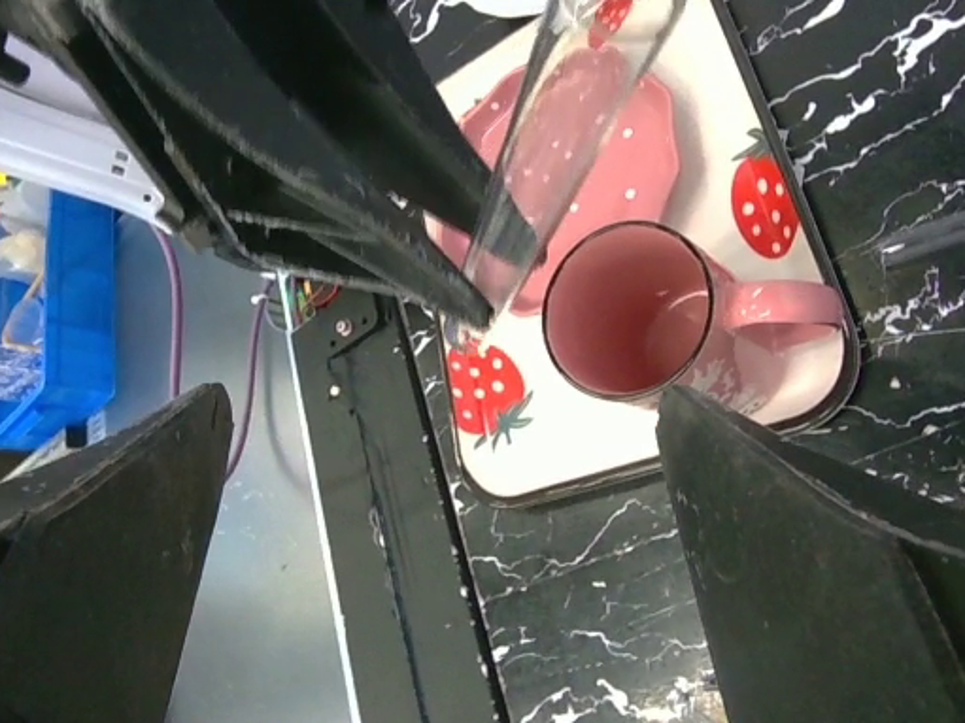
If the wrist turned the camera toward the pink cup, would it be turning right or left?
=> right
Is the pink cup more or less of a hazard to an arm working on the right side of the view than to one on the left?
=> more
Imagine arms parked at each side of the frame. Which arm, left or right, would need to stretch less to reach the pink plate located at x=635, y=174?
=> right
